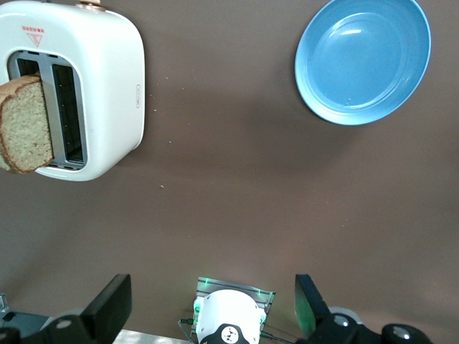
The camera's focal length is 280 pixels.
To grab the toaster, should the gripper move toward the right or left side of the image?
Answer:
left
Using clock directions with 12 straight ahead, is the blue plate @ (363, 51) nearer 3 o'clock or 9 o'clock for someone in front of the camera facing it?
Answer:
9 o'clock
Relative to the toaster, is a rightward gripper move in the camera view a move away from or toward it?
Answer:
away from
